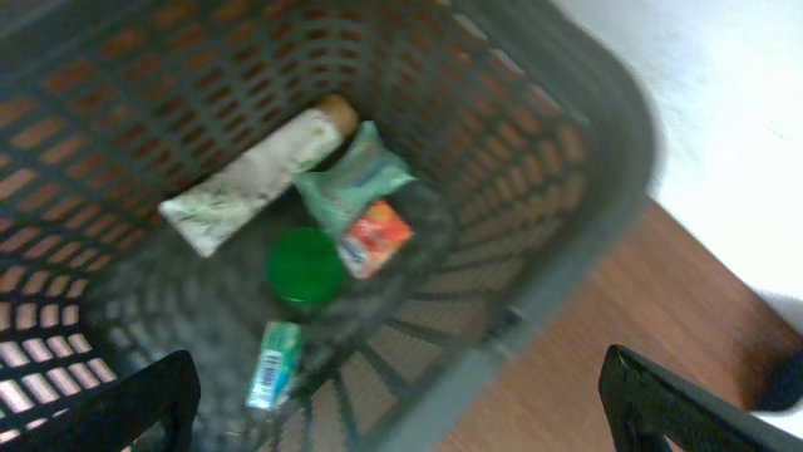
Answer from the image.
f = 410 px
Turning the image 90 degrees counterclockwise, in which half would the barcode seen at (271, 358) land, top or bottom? bottom
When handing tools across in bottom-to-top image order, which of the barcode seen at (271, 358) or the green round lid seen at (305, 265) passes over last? the green round lid
